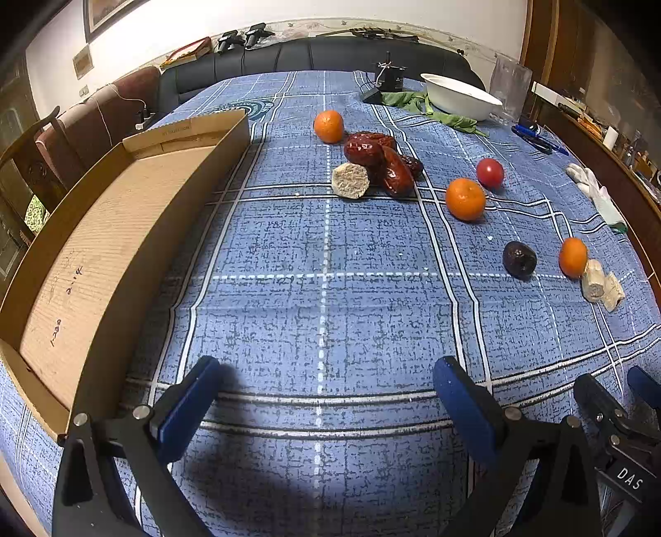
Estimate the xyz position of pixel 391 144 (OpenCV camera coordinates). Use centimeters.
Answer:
(5.5, -11.9, 18.6)

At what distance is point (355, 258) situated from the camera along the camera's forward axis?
14.4 cm

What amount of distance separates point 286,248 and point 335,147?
13.2cm

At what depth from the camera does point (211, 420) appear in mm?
93

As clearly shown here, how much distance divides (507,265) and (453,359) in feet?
0.282

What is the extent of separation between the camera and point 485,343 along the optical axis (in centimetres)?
11.3

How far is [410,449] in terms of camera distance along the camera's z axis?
87mm

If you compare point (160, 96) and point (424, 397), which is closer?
point (424, 397)

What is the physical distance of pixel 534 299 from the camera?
0.126m

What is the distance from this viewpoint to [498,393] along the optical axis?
0.097 metres

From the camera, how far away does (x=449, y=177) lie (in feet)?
0.640

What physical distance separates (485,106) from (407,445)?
16.93 inches

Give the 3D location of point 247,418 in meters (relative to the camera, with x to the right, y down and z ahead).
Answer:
(-0.034, 0.057, 0.095)

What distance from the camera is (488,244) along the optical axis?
0.496 feet

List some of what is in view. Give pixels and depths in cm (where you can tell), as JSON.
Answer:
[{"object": "dark round fruit", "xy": [519, 258], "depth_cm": 12.6}, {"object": "white bowl", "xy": [461, 98], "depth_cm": 25.9}, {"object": "empty cardboard tray", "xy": [95, 264]}, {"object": "sofa", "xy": [310, 54]}, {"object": "red tomato", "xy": [490, 172], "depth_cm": 17.6}]

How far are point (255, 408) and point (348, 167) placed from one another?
0.159 meters

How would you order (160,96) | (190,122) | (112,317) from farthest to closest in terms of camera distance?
(160,96)
(190,122)
(112,317)

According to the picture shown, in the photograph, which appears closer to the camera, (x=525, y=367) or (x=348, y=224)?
(x=525, y=367)
